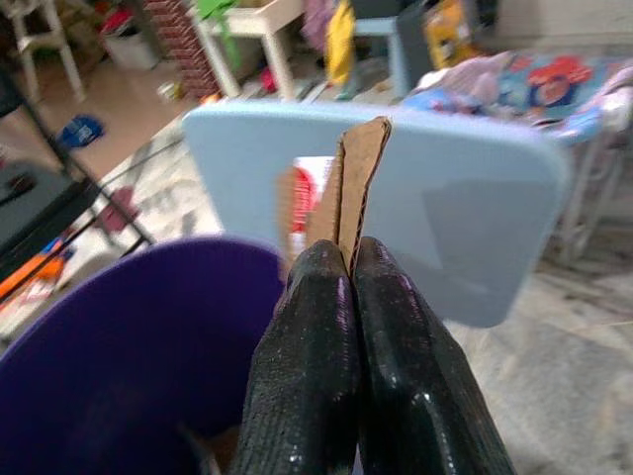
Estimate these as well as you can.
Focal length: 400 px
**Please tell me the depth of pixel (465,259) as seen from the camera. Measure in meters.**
It's about 0.305 m away.

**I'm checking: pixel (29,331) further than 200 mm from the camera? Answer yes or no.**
Yes

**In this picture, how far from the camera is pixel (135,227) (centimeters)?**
I'd estimate 100.9 cm.

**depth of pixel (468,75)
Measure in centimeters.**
Around 101.8 cm.

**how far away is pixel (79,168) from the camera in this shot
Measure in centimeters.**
It's roughly 91.2 cm from the lens.

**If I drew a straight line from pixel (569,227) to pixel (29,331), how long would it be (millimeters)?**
My estimate is 874 mm.

